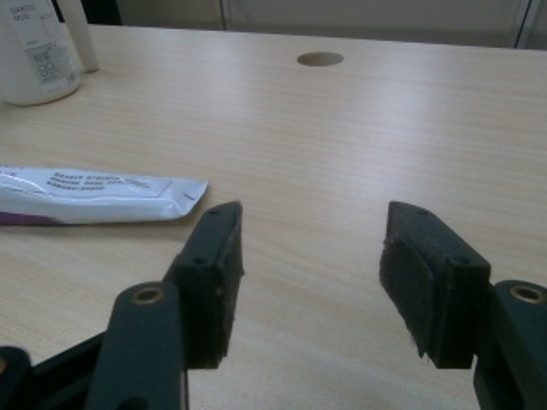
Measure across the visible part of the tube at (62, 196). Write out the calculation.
Actual size: about 2.9 cm
Endpoints: (62, 222), (63, 169)
Size in the image = sqrt((63 - 62)^2 + (222 - 169)^2) = 53 px
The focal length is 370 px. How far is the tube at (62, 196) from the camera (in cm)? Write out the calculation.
Distance from the camera = focal length * actual size / size in the image = 370 * 2.9 / 53 = 20.2 cm
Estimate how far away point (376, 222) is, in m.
0.19
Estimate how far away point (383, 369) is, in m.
0.13
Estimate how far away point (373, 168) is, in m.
0.23
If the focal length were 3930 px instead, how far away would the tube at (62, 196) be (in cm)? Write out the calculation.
Distance from the camera = focal length * actual size / size in the image = 3930 * 2.9 / 53 = 215.0 cm
